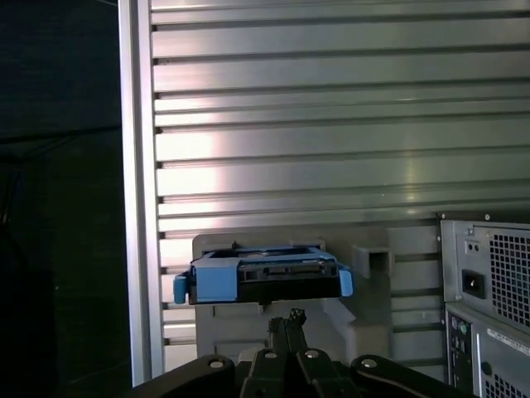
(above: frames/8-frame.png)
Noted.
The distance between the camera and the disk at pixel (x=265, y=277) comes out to 22 centimetres.
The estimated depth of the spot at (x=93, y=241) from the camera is 118 centimetres.
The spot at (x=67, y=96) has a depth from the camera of 120 centimetres.
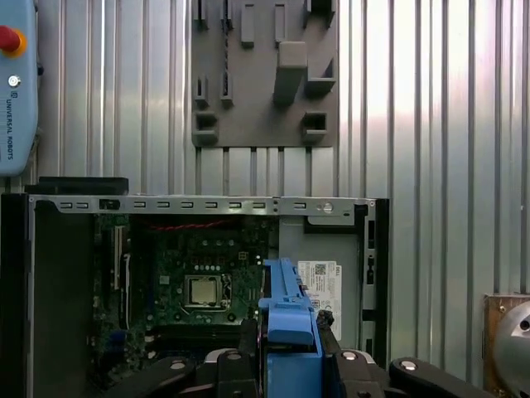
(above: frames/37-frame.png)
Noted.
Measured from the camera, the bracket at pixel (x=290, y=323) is 13 centimetres away.
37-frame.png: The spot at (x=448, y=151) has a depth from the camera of 47 centimetres.
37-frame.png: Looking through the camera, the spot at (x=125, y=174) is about 47 centimetres away.
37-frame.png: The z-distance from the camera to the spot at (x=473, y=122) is 47 centimetres.
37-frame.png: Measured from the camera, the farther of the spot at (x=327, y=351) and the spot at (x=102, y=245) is the spot at (x=102, y=245).
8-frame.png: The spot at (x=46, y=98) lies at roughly 120 centimetres from the camera.
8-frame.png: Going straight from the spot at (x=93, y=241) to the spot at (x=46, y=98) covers 56 centimetres.
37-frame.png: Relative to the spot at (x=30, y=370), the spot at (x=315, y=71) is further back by 16 centimetres.
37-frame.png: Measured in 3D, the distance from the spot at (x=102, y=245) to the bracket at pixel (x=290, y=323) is 40 centimetres.
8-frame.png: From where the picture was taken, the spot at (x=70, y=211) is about 119 centimetres away.
